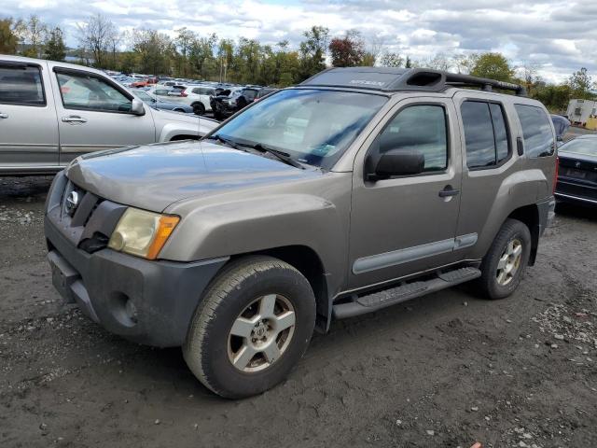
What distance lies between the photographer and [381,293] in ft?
12.2

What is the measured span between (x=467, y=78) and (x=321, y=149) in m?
1.76

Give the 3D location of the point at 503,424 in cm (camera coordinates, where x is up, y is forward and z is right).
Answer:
(-116, 305, 118)

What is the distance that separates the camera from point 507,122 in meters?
4.63

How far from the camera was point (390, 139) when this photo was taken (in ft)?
11.8

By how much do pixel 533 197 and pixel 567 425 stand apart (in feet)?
7.63

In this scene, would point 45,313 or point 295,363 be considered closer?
point 295,363

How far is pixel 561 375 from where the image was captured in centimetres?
368

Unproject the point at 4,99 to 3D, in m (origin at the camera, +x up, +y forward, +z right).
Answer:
(1.53, 6.45, -3.60)

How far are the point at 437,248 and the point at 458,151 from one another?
30.0 inches

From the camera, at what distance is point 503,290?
4.97m

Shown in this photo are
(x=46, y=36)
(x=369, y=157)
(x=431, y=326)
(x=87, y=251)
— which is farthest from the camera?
(x=46, y=36)

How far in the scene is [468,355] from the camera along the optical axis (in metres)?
3.85

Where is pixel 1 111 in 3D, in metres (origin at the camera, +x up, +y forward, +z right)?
(1.36, 6.36, -3.58)

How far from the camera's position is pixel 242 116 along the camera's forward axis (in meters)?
4.40

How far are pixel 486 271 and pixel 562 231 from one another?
13.6 ft

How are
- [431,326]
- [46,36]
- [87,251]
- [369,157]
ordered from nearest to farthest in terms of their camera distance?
1. [87,251]
2. [369,157]
3. [431,326]
4. [46,36]

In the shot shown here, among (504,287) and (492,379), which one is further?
(504,287)

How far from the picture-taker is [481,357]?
151 inches

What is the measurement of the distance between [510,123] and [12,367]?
425 centimetres

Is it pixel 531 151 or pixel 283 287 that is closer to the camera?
pixel 283 287

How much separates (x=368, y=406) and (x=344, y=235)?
1022mm

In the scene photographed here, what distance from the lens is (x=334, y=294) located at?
3389 millimetres
